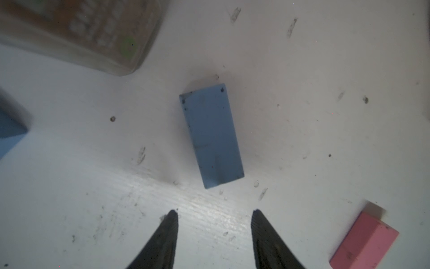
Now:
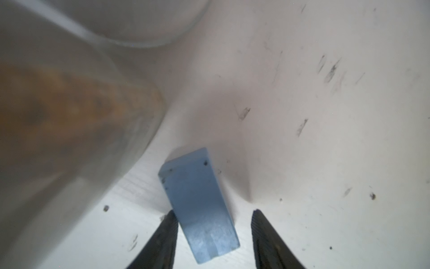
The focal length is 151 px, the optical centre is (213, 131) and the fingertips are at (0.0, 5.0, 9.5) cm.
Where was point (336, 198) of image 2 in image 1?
[331, 102]
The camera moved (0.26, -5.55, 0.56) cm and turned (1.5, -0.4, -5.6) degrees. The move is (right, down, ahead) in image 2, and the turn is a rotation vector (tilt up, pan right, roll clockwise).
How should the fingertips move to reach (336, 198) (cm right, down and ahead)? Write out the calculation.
Same point in image 1: (331, 102)
Lens distortion: small
With the camera's turn undone = (331, 102) rotated by (-1.5, 0.4, 5.6) degrees = (334, 118)
Parallax in y = 118 - 198 = -80 px
Pixels from centre = 118 - 131 = -13 px
Depth = (focal length * move down - pixels from centre * move ahead) / parallax = (151 * (-5.55) - (-13) * 0.56) / (-80) = (-838.05 - (-7.28)) / (-80) = -830.77 / (-80) = 10.4 cm
Right of the camera ≈ 8.4 cm
Down from the camera ≈ 4.3 cm
Offset = (right, down, depth) - fingertips = (8.4, 4.3, 10.4) - (0.0, 5.0, 9.5) = (8.4, -0.7, 0.9) cm
Would closing now pinch that exact spot? no
